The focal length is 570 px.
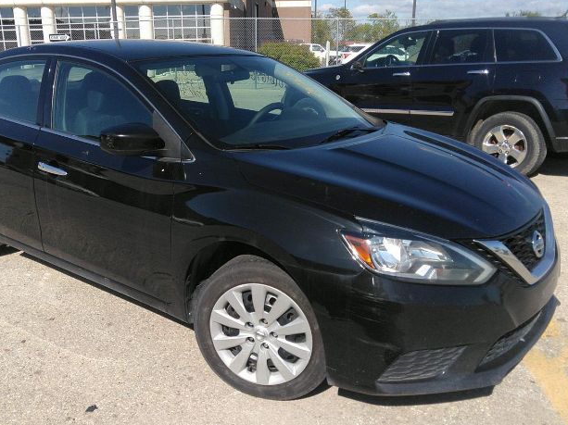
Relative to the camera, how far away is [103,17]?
1541 inches

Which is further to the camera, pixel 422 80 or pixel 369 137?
pixel 422 80

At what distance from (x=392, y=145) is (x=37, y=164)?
7.07 feet

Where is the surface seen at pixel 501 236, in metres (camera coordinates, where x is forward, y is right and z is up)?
(2.55, 0.95, -0.11)

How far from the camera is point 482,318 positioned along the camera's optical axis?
240cm

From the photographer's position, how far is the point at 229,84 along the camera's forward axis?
3.67 metres

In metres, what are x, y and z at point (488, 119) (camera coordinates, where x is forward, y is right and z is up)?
(6.97, 2.45, 1.11)

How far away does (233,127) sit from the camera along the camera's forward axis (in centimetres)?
315

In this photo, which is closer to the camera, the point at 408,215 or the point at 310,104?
the point at 408,215

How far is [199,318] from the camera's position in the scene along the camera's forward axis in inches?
112

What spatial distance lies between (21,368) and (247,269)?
4.56 ft

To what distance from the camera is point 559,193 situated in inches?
252

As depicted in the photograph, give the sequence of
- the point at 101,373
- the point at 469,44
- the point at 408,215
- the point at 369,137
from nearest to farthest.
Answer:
the point at 408,215 → the point at 101,373 → the point at 369,137 → the point at 469,44

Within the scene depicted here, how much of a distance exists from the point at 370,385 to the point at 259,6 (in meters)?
64.5

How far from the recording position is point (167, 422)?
2.58 m

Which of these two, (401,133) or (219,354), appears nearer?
(219,354)

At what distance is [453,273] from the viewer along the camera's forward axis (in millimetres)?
2371

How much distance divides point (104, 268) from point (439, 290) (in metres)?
1.94

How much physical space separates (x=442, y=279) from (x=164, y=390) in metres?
1.46

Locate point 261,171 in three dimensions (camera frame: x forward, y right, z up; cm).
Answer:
(270, -11, 19)

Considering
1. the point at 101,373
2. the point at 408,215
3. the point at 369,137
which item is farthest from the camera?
the point at 369,137

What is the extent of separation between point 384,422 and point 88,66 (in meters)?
2.59

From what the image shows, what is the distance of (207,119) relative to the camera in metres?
3.10
